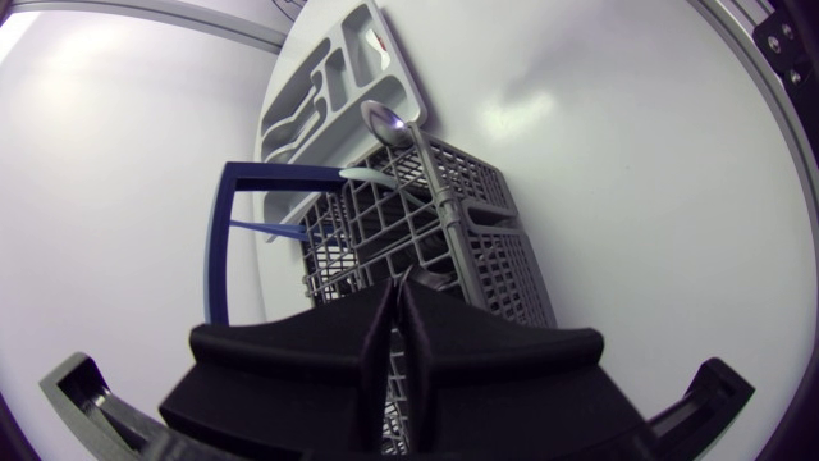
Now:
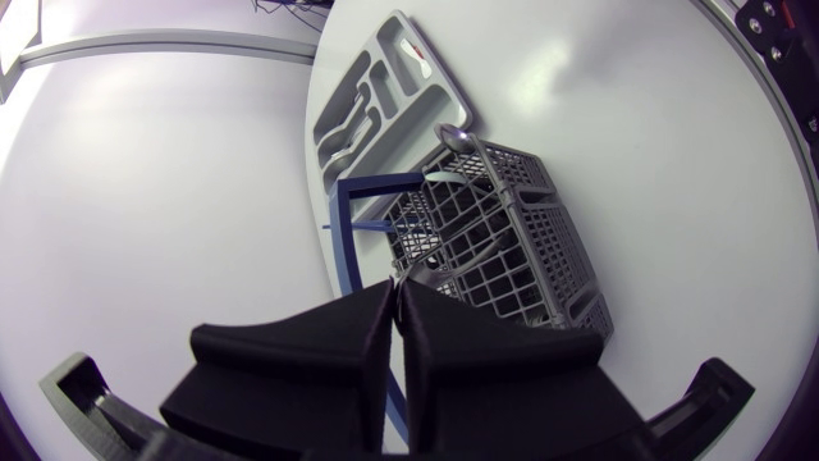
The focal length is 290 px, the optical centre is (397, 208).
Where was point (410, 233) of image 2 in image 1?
[323, 245]
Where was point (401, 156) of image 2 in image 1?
[344, 156]
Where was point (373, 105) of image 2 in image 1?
[321, 96]
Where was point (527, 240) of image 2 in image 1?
[470, 274]
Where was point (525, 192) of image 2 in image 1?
[476, 210]
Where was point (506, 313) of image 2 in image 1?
hidden
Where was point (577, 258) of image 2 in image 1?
[536, 300]
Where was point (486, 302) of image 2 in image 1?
hidden
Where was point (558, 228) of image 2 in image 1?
[516, 262]
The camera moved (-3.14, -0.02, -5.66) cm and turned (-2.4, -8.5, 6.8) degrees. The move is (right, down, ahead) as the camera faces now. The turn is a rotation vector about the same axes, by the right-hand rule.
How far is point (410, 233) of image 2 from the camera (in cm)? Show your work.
Same point in image 1: (323, 245)
Lens distortion: small
Without the rotation = (323, 245) rotated by (2.4, 8.5, -6.8) degrees = (372, 238)
Parallax in x = 372 - 410 = -38 px
Pixels from centre = 372 - 397 = -25 px
Depth = (focal length * move right - pixels from centre * move ahead) / parallax = (290 * (-3.14) - (-25) * (-5.66)) / (-38) = (-910.6 - 141.5) / (-38) = -1052.1 / (-38) = 27.7 cm
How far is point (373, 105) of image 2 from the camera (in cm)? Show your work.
Same point in image 1: (321, 96)
Lens distortion: too large to triangulate
Estimated depth: about 45.8 cm
